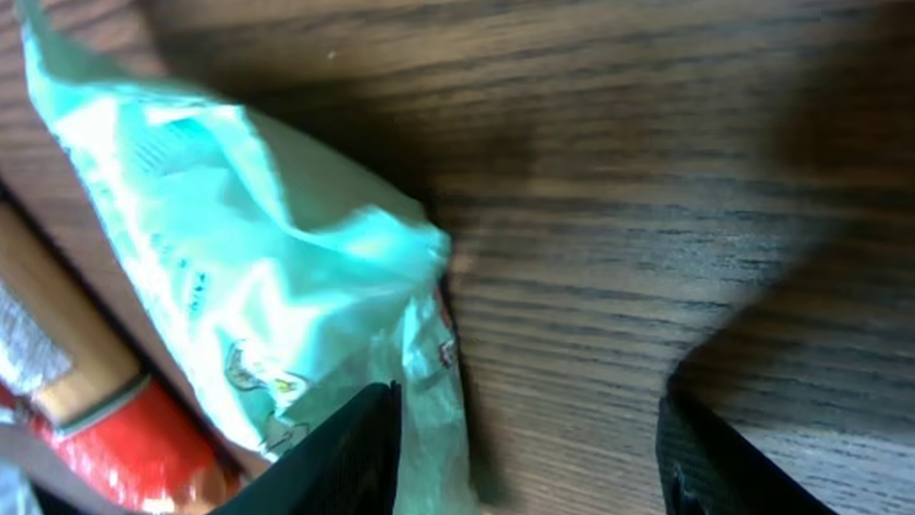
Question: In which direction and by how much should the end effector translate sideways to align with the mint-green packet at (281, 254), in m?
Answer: left 0.033

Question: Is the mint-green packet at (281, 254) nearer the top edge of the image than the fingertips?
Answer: yes

